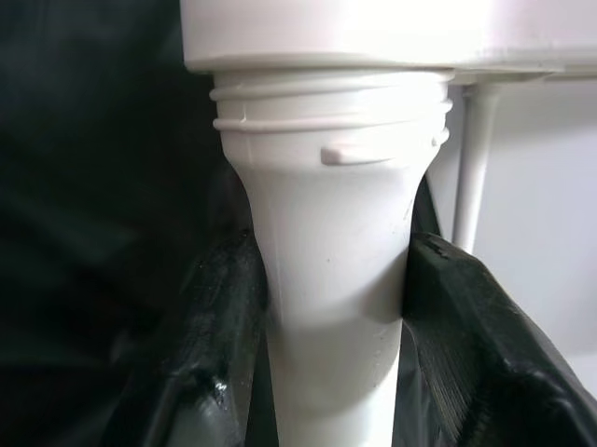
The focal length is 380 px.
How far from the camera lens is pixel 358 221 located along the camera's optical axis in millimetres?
74

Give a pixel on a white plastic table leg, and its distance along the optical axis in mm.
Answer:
(327, 261), 77 mm

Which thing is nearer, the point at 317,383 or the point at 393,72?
the point at 393,72

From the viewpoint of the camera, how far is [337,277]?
79 millimetres

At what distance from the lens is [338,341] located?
0.284 feet

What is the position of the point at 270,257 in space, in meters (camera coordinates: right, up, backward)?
(-0.007, -0.008, -0.081)

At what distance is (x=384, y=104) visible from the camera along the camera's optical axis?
6.3 cm

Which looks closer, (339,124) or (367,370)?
(339,124)

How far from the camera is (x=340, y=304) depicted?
0.270ft

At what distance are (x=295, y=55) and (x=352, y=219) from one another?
3.1cm

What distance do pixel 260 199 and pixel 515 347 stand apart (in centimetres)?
5.0

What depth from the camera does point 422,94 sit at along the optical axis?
0.216 ft

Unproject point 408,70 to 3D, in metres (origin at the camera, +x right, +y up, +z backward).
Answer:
(0.018, 0.025, -0.063)

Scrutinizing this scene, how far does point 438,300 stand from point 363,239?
1.8 centimetres

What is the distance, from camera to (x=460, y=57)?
65 mm

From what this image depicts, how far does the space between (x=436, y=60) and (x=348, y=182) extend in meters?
0.025

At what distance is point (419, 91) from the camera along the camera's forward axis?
0.065 metres
